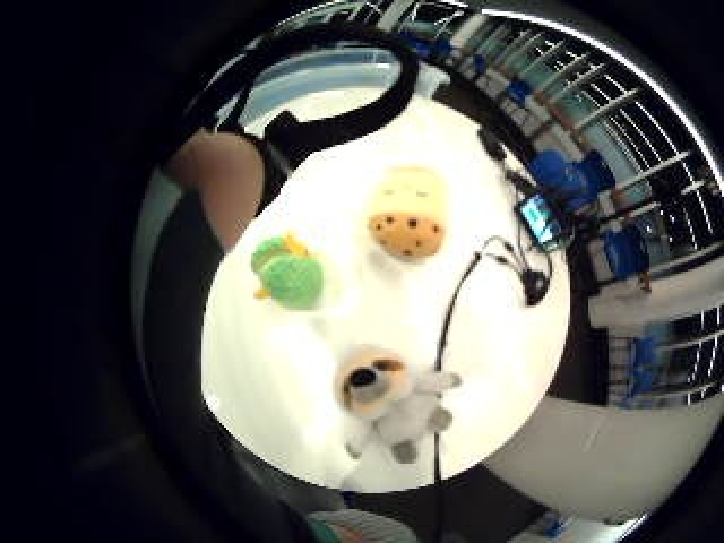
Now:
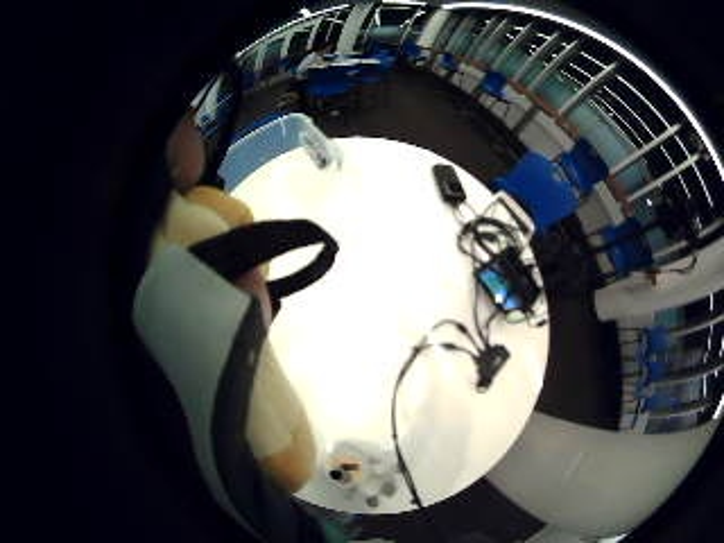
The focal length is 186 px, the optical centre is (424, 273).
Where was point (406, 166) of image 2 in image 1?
[457, 124]
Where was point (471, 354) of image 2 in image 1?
[518, 271]
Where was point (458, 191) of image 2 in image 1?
[500, 149]
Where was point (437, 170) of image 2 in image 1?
[482, 133]
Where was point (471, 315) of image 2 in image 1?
[515, 240]
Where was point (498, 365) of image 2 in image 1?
[541, 290]
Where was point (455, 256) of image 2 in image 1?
[499, 196]
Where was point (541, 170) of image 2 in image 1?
[557, 168]
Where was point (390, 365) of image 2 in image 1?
[451, 257]
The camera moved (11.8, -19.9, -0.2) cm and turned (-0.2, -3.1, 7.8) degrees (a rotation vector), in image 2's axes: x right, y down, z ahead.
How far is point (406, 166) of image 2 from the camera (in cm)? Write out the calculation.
Match in image 1: (457, 124)
Lens distortion: too large to triangulate
Estimated depth ≈ 47.6 cm
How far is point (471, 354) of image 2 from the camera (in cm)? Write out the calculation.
Match in image 1: (518, 271)
Lens distortion: too large to triangulate
Estimated depth ≈ 35.1 cm
